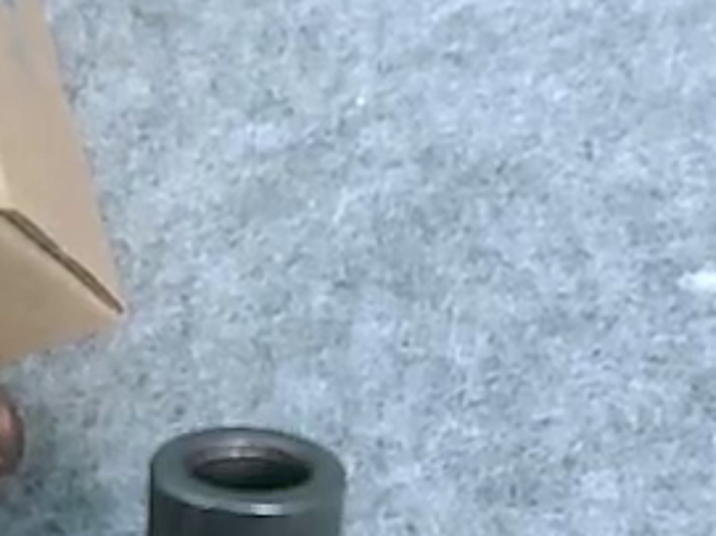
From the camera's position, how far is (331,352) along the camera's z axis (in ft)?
0.62

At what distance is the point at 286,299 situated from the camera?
0.19 metres

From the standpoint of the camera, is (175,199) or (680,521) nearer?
(680,521)

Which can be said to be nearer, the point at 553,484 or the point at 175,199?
the point at 553,484

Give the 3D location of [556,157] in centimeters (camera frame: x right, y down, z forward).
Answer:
(3.2, -1.7, 19.5)

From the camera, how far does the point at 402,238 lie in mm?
195

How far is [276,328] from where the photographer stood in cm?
19.3

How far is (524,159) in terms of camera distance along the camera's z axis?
0.20 metres

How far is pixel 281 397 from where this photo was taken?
0.621 feet

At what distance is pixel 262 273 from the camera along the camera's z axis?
0.20 metres

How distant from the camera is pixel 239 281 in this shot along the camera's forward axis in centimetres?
19.6

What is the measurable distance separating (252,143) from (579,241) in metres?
0.06

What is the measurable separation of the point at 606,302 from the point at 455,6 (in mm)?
56

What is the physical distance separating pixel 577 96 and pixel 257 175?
5.3 centimetres

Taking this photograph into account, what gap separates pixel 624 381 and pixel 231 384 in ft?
0.20

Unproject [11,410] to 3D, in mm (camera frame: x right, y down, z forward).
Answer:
(-56, 23, 188)

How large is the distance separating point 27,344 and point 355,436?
55 mm

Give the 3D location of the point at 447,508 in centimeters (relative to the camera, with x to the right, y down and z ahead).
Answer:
(1.4, 3.7, 18.1)

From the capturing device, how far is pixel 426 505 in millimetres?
181
